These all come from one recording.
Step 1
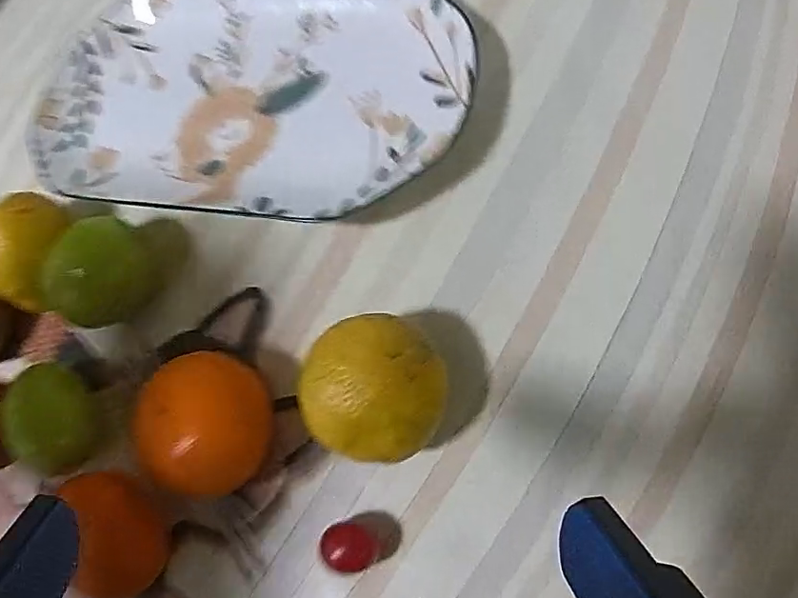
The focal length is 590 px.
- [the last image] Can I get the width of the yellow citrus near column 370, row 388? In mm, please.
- 58 mm.
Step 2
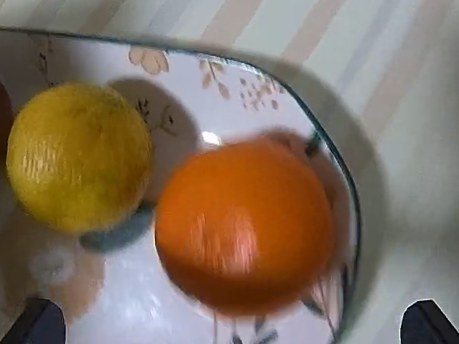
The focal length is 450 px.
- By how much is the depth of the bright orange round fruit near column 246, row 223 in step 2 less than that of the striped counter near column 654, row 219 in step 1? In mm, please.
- 98 mm.
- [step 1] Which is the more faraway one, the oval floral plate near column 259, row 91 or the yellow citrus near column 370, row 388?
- The oval floral plate.
